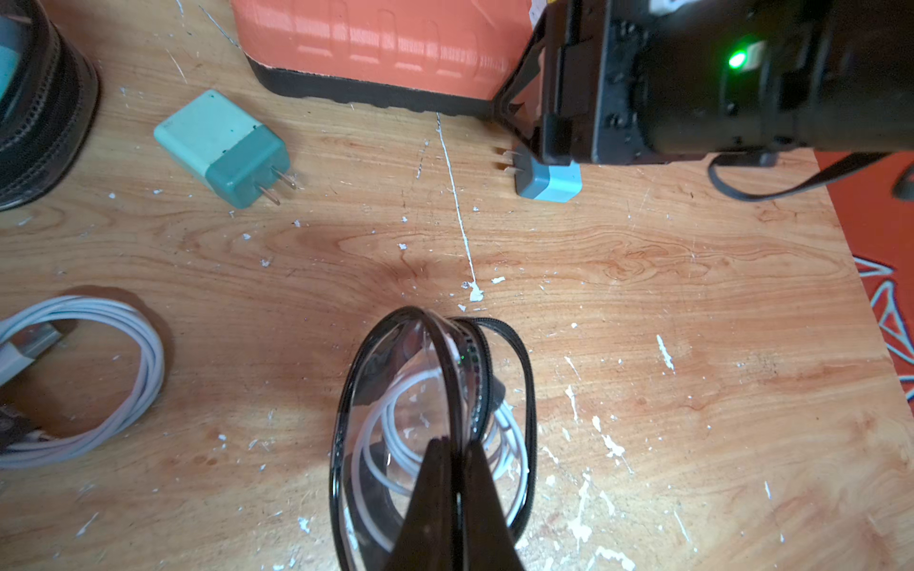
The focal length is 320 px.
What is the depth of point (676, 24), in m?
0.13
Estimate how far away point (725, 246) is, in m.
0.33
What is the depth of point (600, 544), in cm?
20.9
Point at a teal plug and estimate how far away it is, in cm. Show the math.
Pixel: (214, 139)
Opposite edges: (203, 184), (256, 120)
Apparent size = √((256 - 203)² + (184 - 120)²) = 83 px
Actual size ≈ 4.2 cm
Distance = focal length × actual size / apparent size = 320 × 4.2 / 83 = 16.2 cm
